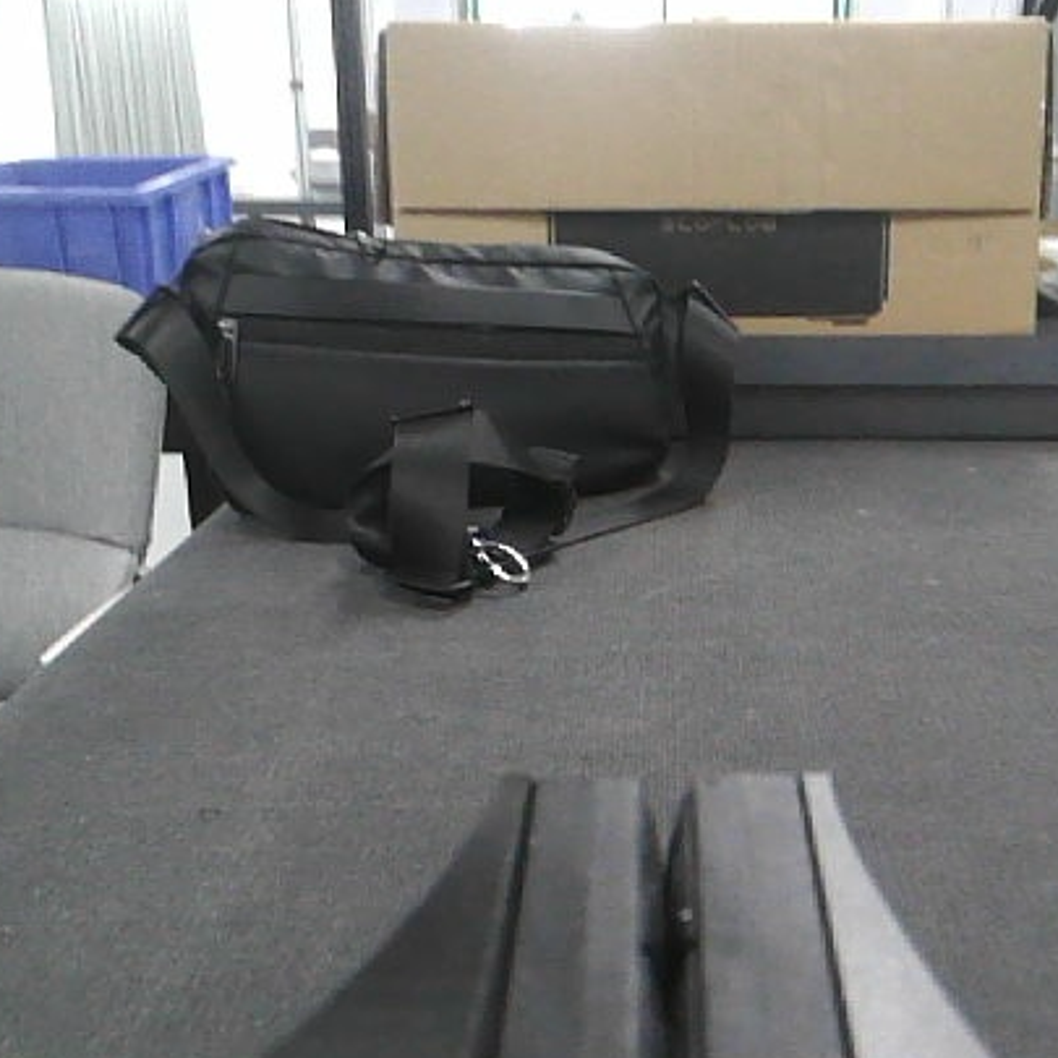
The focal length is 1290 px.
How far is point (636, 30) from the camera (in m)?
0.863
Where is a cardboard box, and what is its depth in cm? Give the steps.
Position in the image: (795, 158)
Endpoints: (393, 180), (1038, 177)
Size in the image = √((1038 - 393)² + (180 - 177)²) = 645 px
Physical size ≈ 43.9 cm
Distance from the camera = focal length · physical size / size in the image = 1290 · 43.9 / 645 = 87.8 cm
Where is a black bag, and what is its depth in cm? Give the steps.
Position in the image: (372, 393)
Endpoints: (171, 391), (728, 440)
Size in the image = √((728 - 171)² + (440 - 391)²) = 559 px
Physical size ≈ 32.4 cm
Distance from the camera = focal length · physical size / size in the image = 1290 · 32.4 / 559 = 74.8 cm
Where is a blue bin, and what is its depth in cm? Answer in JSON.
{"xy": [100, 218], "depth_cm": 135.0}
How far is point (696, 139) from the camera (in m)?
0.869
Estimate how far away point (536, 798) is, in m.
0.101
